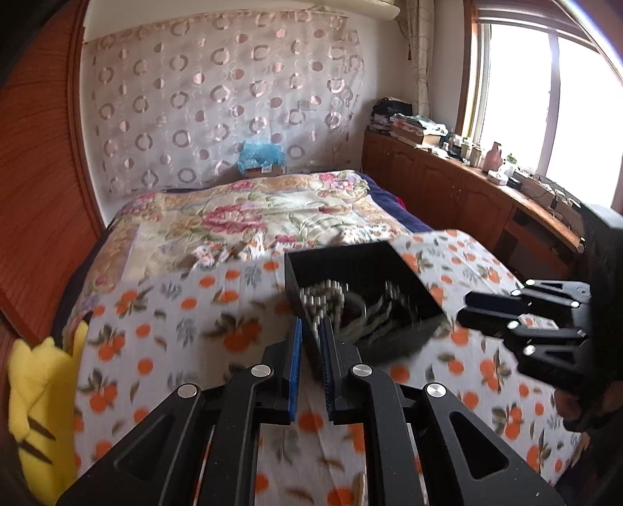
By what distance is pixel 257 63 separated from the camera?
51.77 inches

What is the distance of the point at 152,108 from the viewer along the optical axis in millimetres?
1216

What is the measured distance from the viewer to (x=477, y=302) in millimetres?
169

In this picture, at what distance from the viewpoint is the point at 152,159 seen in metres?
1.461

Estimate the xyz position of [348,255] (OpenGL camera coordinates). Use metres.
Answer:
(0.043, 0.011, -0.276)

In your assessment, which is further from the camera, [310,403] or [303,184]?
[303,184]

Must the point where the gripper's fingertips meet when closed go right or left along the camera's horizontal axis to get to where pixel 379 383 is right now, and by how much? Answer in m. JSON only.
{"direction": "right", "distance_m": 0.022}

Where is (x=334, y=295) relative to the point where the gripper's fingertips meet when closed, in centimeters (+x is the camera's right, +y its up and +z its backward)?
(2.5, 0.2, -12.4)

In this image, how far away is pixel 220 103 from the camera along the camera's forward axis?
143.2 cm

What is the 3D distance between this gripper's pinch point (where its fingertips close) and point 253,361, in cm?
11.5

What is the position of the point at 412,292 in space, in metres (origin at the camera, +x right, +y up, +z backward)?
(0.109, -0.029, -0.242)

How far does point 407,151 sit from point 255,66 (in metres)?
1.354

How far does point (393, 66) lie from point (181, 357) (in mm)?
2561

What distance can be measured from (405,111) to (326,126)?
28.43 inches

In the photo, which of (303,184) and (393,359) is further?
(303,184)

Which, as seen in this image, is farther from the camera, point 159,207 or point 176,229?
point 159,207

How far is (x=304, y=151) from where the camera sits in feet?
6.255

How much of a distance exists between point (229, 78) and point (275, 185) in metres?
1.062

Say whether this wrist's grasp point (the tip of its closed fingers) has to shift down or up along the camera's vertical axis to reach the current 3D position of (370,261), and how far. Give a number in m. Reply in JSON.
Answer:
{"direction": "up", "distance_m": 0.039}

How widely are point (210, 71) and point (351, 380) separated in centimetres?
202.1

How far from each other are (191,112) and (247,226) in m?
1.277

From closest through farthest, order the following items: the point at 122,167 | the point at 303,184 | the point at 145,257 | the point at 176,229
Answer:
the point at 145,257 < the point at 176,229 < the point at 303,184 < the point at 122,167

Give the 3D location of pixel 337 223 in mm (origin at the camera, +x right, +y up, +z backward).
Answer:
(110, 173, -980)

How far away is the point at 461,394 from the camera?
0.185m

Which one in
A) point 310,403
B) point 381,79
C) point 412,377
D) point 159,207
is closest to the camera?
point 310,403

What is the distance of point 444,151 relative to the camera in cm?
139.7

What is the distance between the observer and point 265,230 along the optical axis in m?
0.911
